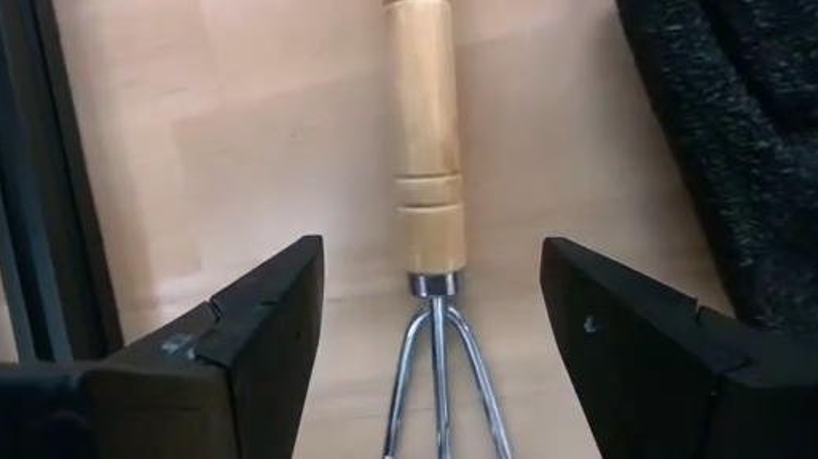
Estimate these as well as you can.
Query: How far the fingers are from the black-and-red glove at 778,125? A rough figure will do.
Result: 8 cm
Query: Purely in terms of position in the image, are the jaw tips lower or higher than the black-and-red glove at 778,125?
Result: lower
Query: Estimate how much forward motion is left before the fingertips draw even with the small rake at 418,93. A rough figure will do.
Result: 3 cm
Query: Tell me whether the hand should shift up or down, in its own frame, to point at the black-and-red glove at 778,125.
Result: up
